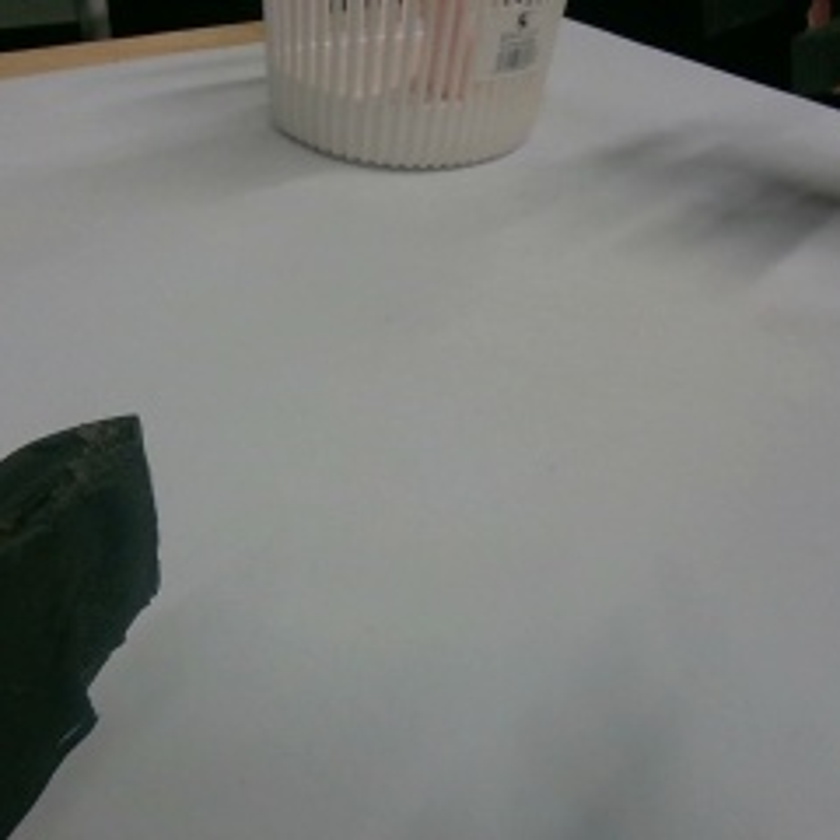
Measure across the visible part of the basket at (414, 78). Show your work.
Actual size ≈ 13.4 cm
Edge pixels: (271, 85), (544, 85)
Size in pixels = 544 − 271 = 273 px
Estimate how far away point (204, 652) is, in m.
0.16
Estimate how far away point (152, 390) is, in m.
0.22
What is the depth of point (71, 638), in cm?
7.3
